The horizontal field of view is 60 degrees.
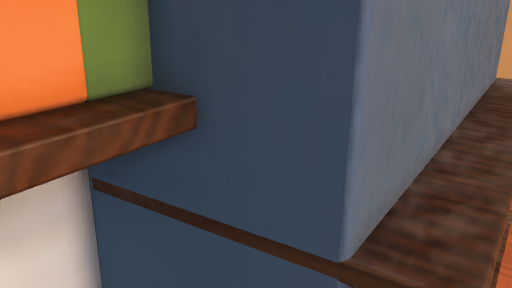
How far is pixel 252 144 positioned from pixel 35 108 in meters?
0.222

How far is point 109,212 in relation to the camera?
2.241 feet

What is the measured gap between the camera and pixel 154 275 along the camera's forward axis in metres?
0.663

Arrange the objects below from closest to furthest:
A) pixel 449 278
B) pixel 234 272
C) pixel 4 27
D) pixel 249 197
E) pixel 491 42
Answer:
1. pixel 4 27
2. pixel 449 278
3. pixel 249 197
4. pixel 234 272
5. pixel 491 42

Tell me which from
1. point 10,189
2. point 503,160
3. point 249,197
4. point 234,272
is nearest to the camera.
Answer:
point 10,189

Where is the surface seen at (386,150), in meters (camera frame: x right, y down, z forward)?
(0.150, 0.007, 0.515)

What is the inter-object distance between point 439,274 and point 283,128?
21.5 centimetres

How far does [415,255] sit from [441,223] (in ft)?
0.296

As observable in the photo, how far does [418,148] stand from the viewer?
0.659m

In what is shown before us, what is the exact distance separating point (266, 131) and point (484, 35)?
2.612ft

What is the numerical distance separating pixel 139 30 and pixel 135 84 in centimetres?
6.3

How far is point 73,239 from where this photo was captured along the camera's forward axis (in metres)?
0.719

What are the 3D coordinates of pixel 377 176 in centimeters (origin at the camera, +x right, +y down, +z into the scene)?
(13.7, 3.7, 50.3)

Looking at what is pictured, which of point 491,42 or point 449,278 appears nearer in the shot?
point 449,278

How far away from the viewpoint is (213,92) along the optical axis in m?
0.506

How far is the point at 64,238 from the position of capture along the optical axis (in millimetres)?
705

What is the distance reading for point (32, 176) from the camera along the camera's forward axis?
36.7 centimetres

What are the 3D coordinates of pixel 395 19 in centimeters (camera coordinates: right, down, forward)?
(14.1, -12.6, 45.1)

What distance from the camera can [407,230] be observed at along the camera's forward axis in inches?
20.90

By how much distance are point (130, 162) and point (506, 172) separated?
57.7 centimetres

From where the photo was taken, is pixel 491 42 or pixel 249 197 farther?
pixel 491 42

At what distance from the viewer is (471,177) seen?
26.96 inches

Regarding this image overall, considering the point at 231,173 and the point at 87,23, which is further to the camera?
the point at 231,173
